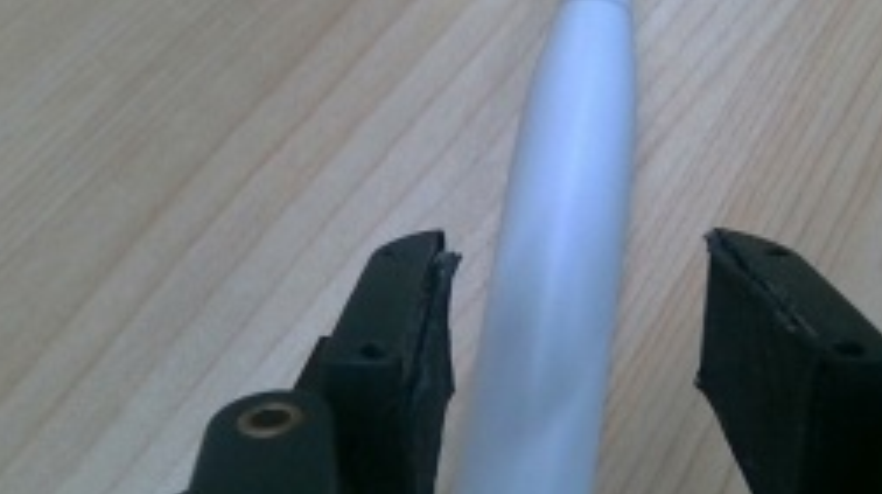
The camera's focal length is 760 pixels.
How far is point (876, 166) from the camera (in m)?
0.166
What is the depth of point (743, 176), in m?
0.166
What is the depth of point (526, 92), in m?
0.170
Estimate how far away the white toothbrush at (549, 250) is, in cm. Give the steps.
True size: about 2.4 cm
Edge pixels: (499, 243), (620, 262)
Apparent size = sqrt((620 - 499)^2 + (262 - 243)^2) = 122 px
Depth = focal length * true size / apparent size = 760 * 2.4 / 122 = 15.0 cm
